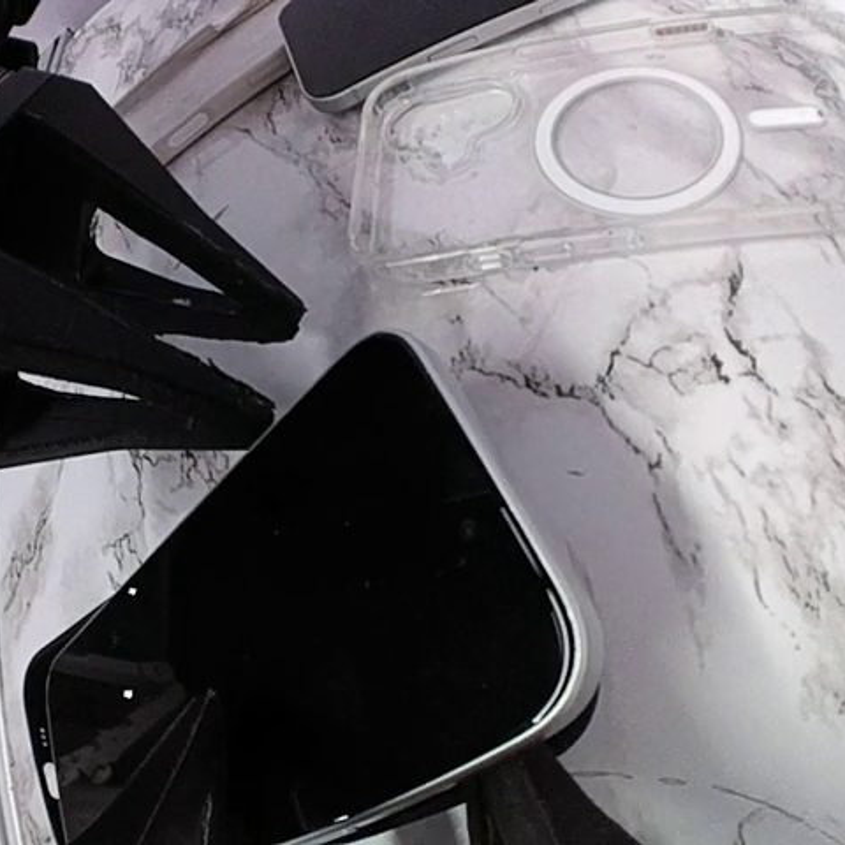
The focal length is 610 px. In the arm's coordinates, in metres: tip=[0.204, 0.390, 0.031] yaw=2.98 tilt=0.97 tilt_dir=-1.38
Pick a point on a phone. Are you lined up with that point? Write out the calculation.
Phone: pixel (381, 625)
Going straight down, the gripper lands at: (348, 726)
Error right in the picture ≈ 0.007 m
Error up in the picture ≈ 0.016 m
Picture right, in the arm's axes = (cos(yaw), sin(yaw)) = (cos(2.98), sin(2.98)) = (-0.987, 0.161)
Picture up, in the arm's axes = (-sin(yaw), cos(yaw)) = (-0.161, -0.987)
Move = error right × picture right + error up × picture up = 0.007 × (-0.987, 0.161) + 0.016 × (-0.161, -0.987) = (-0.009, -0.015) m
Target = tip + move = (0.204, 0.390) + (-0.009, -0.015) = (0.195, 0.375) m
Length of the move = √((-0.009)² + (-0.015)²) = 0.017 m
Lined up (within 0.02 m)? 0.017 < 0.02, so yes
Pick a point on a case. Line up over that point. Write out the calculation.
Case: pixel (646, 136)
Going straight down, the gripper lands at: (348, 726)
Error right in the picture ≈ 0.079 m
Error up in the picture ≈ 0.127 m
Picture right, in the arm's axes = (cos(yaw), sin(yaw)) = (cos(2.98), sin(2.98)) = (-0.987, 0.161)
Picture up, in the arm's axes = (-sin(yaw), cos(yaw)) = (-0.161, -0.987)
Move = error right × picture right + error up × picture up = 0.079 × (-0.987, 0.161) + 0.127 × (-0.161, -0.987) = (-0.098, -0.113) m
Target = tip + move = (0.204, 0.390) + (-0.098, -0.113) = (0.106, 0.277) m
Length of the move = √((-0.098)² + (-0.113)²) = 0.150 m
Already lined up (within 0.02 m)? 0.150 ≥ 0.02, so no
